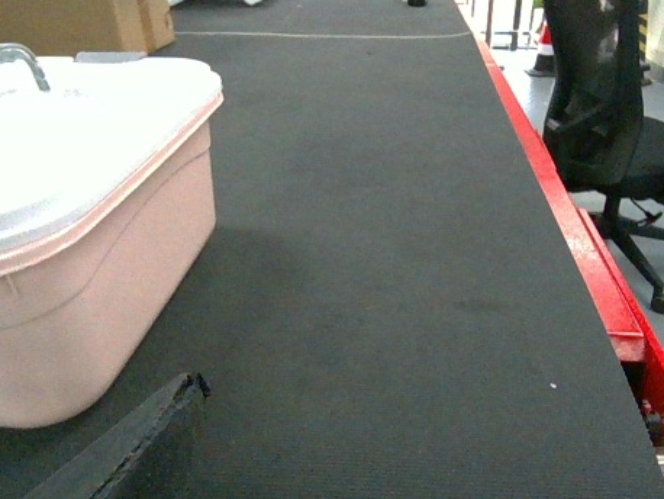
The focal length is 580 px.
What's the horizontal offset of the white lid at (39,155) from the tool tip in this view? Use a full sentence.
Compared with the fingertips, the white lid at (39,155) sits off to the side by 0.211 m left.
How far must I push the gripper forward so the fingertips line up with the white lid at (39,155)? Use a full sentence.
In the pointing direction, the distance still to close between the jaws and the white lid at (39,155) is 0.241 m.
